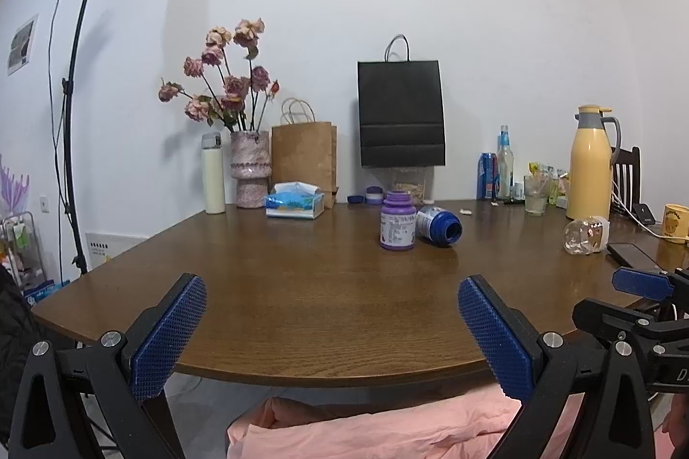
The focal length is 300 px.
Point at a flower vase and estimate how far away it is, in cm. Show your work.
Pixel: (251, 157)
Edges: (231, 169), (271, 169)
Apparent size = 271 − 231 = 40 px
True size ≈ 12.2 cm
Depth = focal length × true size ÷ apparent size = 300 × 12.2 ÷ 40 = 91.5 cm
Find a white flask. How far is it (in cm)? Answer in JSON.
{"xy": [211, 142], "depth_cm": 78.6}
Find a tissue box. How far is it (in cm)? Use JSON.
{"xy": [299, 201], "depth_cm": 74.4}
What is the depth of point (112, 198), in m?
1.005
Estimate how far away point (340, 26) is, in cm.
91.5
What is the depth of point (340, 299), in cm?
33.8
